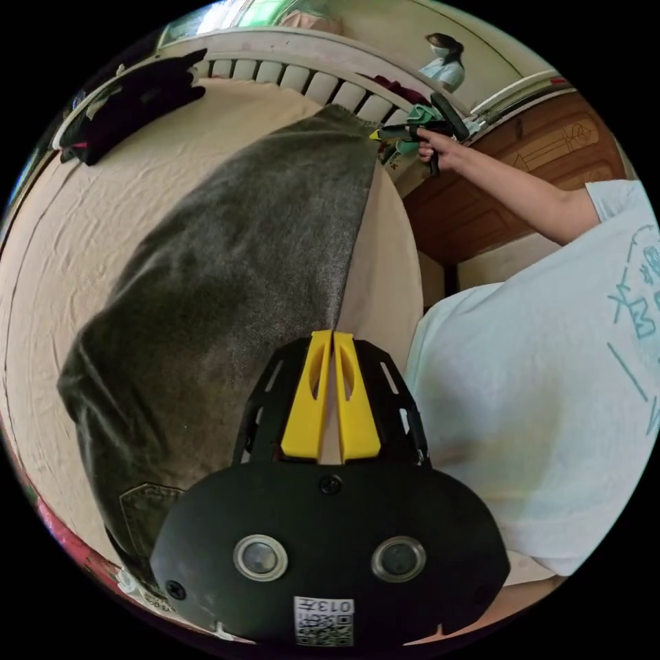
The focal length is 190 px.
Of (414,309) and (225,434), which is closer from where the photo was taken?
(225,434)

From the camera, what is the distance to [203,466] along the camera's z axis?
0.174 meters

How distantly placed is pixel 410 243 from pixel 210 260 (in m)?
0.409

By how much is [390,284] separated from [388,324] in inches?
3.23

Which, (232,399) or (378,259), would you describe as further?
(378,259)

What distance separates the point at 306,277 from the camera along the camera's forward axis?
0.258m

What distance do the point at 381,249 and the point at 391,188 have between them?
231 millimetres

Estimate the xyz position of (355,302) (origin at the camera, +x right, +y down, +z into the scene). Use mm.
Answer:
(35, -53, 316)

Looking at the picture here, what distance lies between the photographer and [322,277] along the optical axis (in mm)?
271

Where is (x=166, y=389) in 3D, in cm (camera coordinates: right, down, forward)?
(-19.3, 6.2, 16.9)

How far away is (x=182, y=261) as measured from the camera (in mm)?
184

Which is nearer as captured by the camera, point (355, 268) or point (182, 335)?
point (182, 335)

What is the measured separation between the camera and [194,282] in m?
0.193

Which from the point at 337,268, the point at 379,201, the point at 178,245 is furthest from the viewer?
the point at 379,201

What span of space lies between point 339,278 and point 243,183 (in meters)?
0.225

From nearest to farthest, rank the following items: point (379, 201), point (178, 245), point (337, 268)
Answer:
point (178, 245)
point (337, 268)
point (379, 201)

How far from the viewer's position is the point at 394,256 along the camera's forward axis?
375 mm

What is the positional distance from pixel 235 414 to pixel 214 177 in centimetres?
35.4

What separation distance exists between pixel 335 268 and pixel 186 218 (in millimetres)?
230

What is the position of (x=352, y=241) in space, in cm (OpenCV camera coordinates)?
(3.1, -16.2, 31.3)

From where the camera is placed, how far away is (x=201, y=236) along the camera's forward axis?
19.8 cm

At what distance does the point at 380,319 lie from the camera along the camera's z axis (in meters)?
0.334

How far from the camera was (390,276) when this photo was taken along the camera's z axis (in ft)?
1.183
